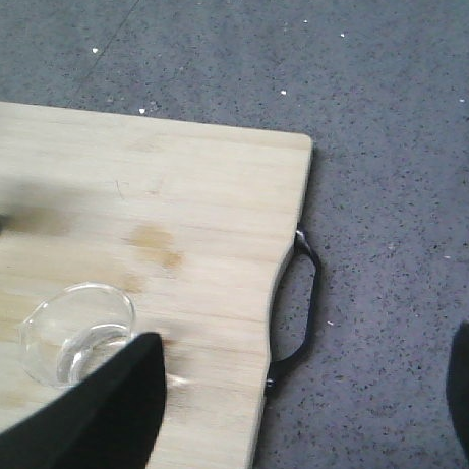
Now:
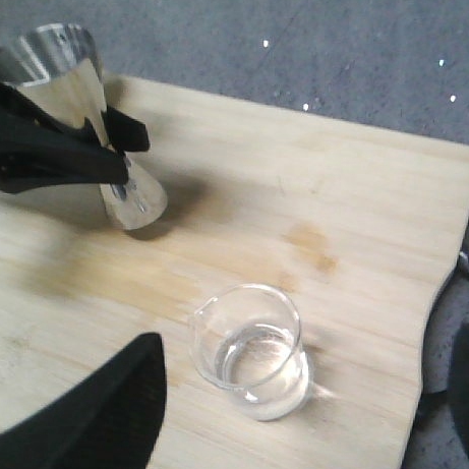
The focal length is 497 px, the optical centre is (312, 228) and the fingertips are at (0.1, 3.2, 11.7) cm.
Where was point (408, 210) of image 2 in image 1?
[247, 198]
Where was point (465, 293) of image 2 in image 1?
[306, 267]
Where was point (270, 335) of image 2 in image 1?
[117, 336]
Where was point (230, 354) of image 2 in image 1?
[76, 363]
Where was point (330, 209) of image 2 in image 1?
[171, 207]
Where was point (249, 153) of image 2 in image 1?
[83, 161]
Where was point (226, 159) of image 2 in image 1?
[58, 170]
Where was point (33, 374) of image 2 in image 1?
out of view
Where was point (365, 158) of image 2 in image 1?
[203, 154]
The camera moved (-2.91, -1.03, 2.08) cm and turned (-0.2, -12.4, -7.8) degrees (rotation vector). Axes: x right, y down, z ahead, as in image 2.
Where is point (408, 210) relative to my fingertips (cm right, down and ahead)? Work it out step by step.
In image 1: (247, 198)
Lens distortion: small
Corrected for the turn = (247, 198) rotated by (0.2, 12.4, 7.8) degrees = (359, 195)
Shift in x = 359 - 408 = -49 px
Pixels from centre = 359 - 312 = 47 px
Depth = (focal length × move right - pixels from centre × move ahead) / shift = (497 × (-2.91) - 47 × 2.08) / (-49) = (-1446.27 - 97.76) / (-49) = -1544.03 / (-49) = 31.5 cm
Right of the camera = (x - centre x) × depth / focal length = (408 - 312) × 31.5 / 497 = 6.1 cm
Down from the camera = (y - centre y) × depth / focal length = (210 - 228) × 31.5 / 497 = -1.1 cm
From the fingertips = (right, down, depth) - fingertips = (6.1, -1.1, 31.5) - (0.1, 3.2, 11.7) = (6.0, -4.3, 19.8) cm
Between the fingers? no
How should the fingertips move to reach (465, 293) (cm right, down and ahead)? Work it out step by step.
In image 1: (306, 267)
Lens distortion: small
Corrected for the turn = (306, 267) rotated by (0.2, 12.4, 7.8) degrees = (409, 272)
Shift in x = 409 - 465 = -56 px
Pixels from centre = 409 - 312 = 97 px
Depth = (focal length × move right - pixels from centre × move ahead) / shift = (497 × (-2.91) - 97 × 2.08) / (-56) = (-1446.27 - 201.76) / (-56) = -1648.03 / (-56) = 29.4 cm
Right of the camera = (x - centre x) × depth / focal length = (465 - 312) × 29.4 / 497 = 9.1 cm
Down from the camera = (y - centre y) × depth / focal length = (293 - 228) × 29.4 / 497 = 3.8 cm
From the fingertips = (right, down, depth) - fingertips = (9.1, 3.8, 29.4) - (0.1, 3.2, 11.7) = (9.0, 0.6, 17.7) cm
Between the fingers? no
